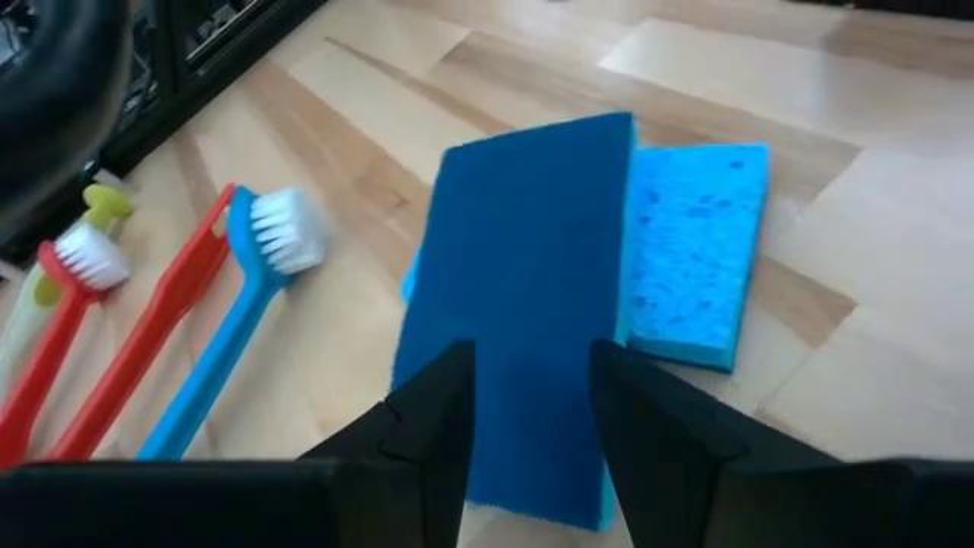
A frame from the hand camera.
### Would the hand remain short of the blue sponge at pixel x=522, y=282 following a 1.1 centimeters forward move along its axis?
yes

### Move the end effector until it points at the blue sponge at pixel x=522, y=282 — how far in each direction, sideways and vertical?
left: 0.2 centimeters / up: 1.0 centimeters

